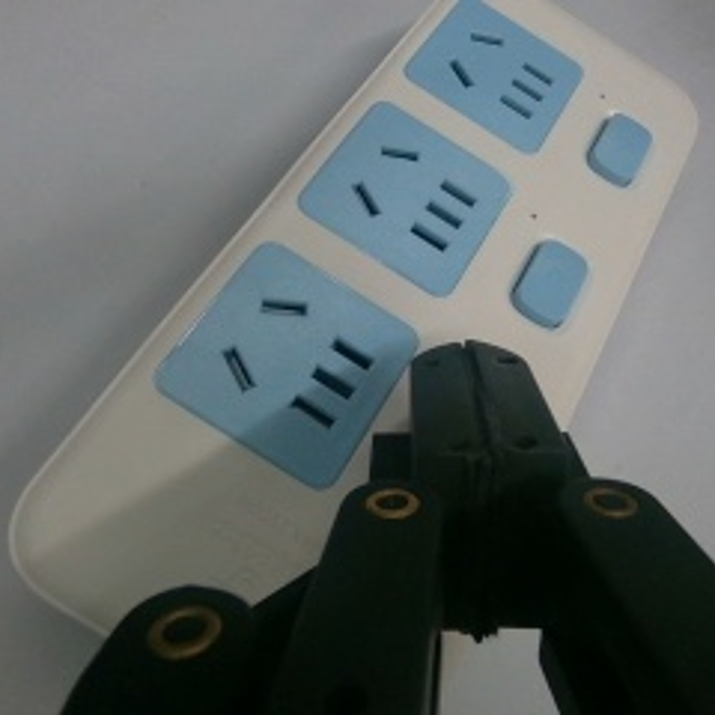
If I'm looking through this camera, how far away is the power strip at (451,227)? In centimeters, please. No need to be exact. 13 centimeters.
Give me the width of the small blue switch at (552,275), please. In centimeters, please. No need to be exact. 1 centimeter.
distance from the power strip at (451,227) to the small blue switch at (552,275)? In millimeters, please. 22 millimeters.
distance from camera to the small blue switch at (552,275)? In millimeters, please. 130 millimeters.
